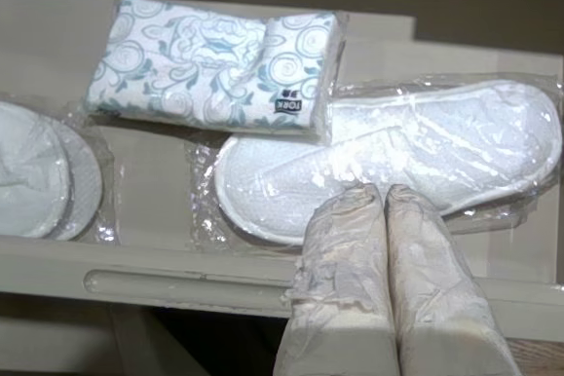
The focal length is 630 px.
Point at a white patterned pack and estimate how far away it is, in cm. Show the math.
Position in the image: (201, 68)
Edges: (102, 57), (334, 76)
Span in the image = sqrt((334 - 102)**2 + (76 - 57)**2) = 233 px
Actual span ~ 18.9 cm
Depth = focal length * actual span / span in the image = 630 * 18.9 / 233 = 51.1 cm
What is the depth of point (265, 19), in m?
0.506
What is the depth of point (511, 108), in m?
0.483
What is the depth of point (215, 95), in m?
0.488
